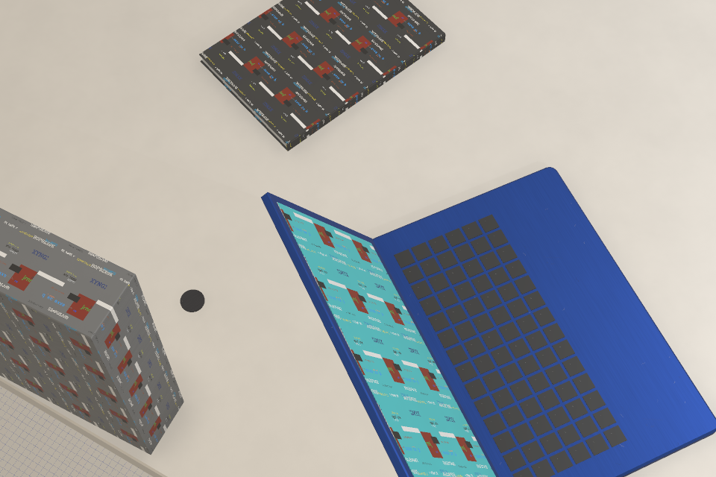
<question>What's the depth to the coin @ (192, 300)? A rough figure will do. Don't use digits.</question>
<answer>one hundred thirteen centimetres</answer>
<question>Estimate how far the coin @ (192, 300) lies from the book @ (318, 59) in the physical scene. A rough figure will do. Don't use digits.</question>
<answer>thirty-one centimetres</answer>
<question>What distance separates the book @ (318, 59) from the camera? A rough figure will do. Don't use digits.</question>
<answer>one hundred twenty-five centimetres</answer>
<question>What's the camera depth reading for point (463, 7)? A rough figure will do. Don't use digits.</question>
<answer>one hundred thirty centimetres</answer>
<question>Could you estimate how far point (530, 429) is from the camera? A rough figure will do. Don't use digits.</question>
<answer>one hundred five centimetres</answer>
